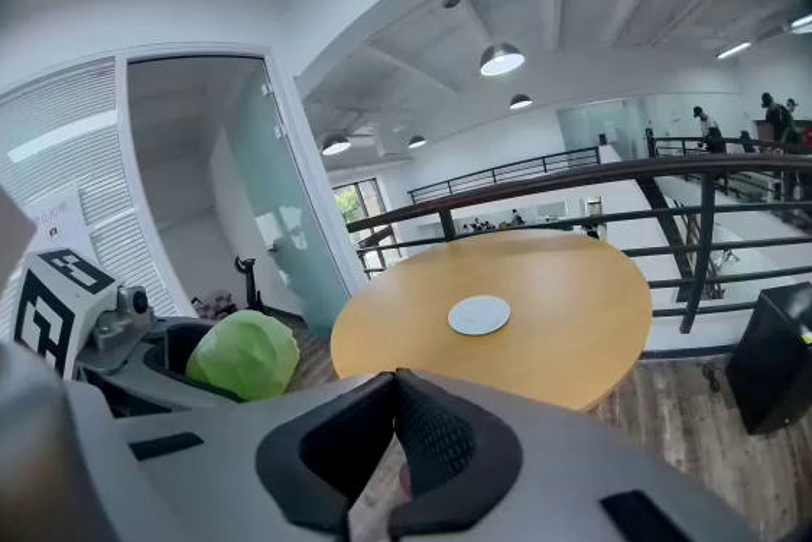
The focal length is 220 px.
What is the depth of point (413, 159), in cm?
684.6
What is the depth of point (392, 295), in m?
0.798
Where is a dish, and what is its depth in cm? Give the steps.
Location: (478, 315)
Opposite edges: (448, 320), (509, 311)
Apparent span = sqrt((509 - 448)**2 + (320 - 311)**2) = 62 px
Actual span ~ 15.4 cm
Distance from the camera = focal length * actual span / apparent span = 220 * 15.4 / 62 = 54.6 cm
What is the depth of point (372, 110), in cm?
463.9
